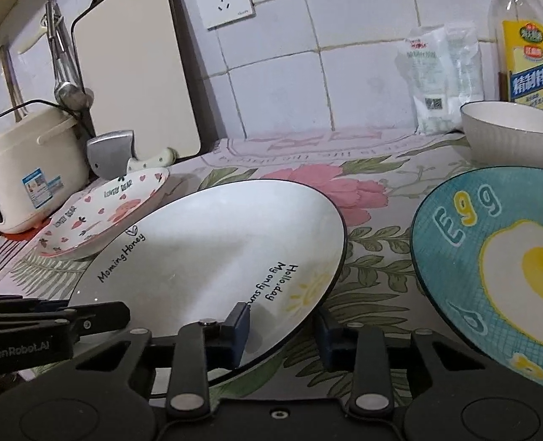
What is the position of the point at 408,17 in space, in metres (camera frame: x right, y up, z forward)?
(0.182, 0.281, 0.331)

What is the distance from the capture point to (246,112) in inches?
19.74

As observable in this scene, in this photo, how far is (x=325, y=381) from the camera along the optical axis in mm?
133

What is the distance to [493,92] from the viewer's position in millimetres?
330

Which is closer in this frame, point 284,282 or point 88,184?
point 284,282

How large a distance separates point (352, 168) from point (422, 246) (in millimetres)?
189

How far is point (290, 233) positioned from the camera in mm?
200

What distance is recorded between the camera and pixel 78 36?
0.474 metres

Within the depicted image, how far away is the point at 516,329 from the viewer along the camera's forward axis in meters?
0.115

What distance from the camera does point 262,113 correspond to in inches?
19.38

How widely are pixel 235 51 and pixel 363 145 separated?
25.4cm

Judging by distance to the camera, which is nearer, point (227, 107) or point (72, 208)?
point (72, 208)

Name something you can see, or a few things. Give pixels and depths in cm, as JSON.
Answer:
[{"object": "cutting board", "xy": [137, 72], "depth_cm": 47.2}, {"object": "white packet", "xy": [444, 75], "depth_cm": 32.4}, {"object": "rice cooker", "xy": [26, 169], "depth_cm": 45.5}, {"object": "blue egg plate", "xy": [527, 273], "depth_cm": 13.9}]

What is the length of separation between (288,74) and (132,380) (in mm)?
462

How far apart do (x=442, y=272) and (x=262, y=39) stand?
1.384 feet

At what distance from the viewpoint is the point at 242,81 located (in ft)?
1.546

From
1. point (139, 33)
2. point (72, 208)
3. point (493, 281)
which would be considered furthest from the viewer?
point (139, 33)

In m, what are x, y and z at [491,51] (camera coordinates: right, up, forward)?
(0.299, 0.241, 0.305)
